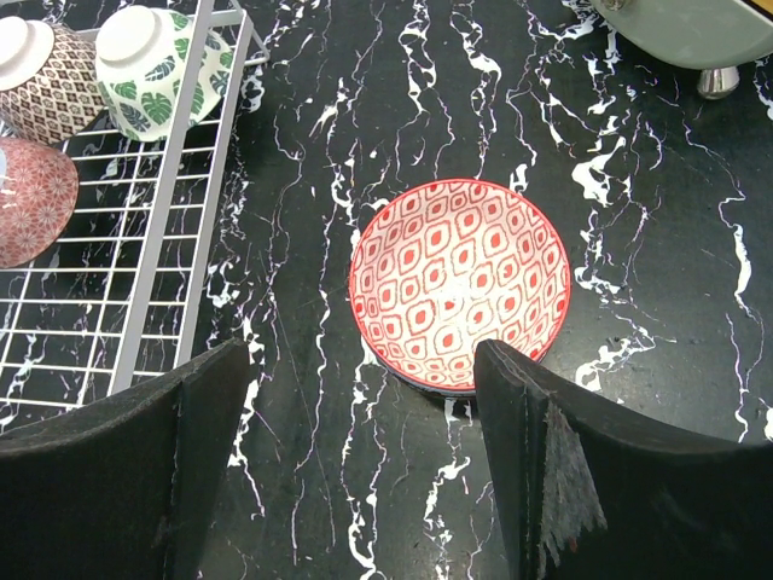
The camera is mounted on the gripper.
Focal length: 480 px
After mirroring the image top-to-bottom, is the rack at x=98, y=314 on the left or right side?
left
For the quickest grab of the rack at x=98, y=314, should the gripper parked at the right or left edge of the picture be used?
left
